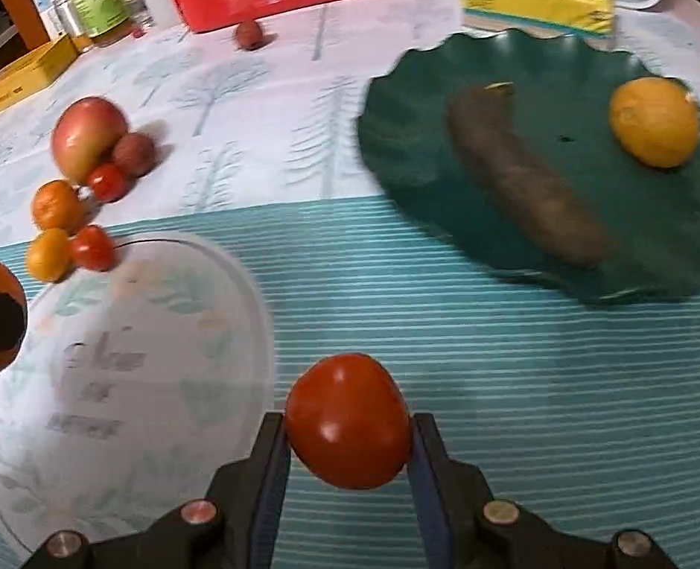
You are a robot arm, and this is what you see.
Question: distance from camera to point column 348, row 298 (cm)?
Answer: 21.2 centimetres

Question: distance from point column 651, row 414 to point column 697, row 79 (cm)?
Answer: 32.7 centimetres

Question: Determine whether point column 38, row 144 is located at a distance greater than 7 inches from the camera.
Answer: yes

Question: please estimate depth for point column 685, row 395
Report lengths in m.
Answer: 0.153 metres

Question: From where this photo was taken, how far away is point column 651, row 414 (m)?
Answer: 0.152 metres

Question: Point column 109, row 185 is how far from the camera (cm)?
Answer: 28.5 centimetres

